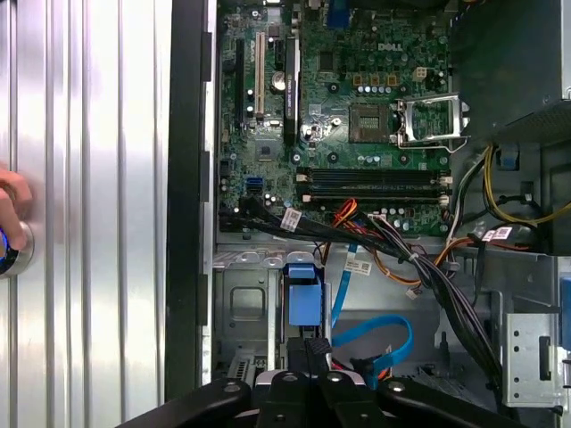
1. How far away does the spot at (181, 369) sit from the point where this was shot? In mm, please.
212 mm, roughly.
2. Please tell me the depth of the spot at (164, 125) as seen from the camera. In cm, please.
That's 39.2 cm.
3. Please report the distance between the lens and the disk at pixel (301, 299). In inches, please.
Somewhere near 9.1 in.
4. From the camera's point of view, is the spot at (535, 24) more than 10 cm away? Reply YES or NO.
YES
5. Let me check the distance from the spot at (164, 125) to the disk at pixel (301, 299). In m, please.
Roughly 0.266 m in a straight line.
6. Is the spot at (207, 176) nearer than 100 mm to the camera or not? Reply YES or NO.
NO
